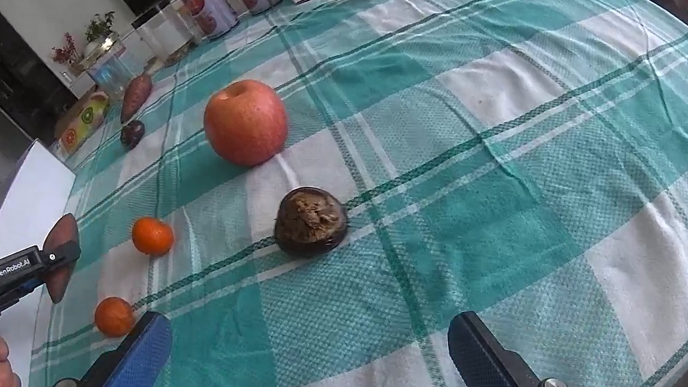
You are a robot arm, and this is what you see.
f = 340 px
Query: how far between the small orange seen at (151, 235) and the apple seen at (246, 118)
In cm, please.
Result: 11.4 centimeters
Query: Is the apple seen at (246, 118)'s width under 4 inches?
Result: yes
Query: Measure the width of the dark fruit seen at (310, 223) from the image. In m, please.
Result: 0.040 meters
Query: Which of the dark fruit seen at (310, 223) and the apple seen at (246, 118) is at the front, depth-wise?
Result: the dark fruit
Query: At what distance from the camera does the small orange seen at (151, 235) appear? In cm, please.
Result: 24.2 centimeters
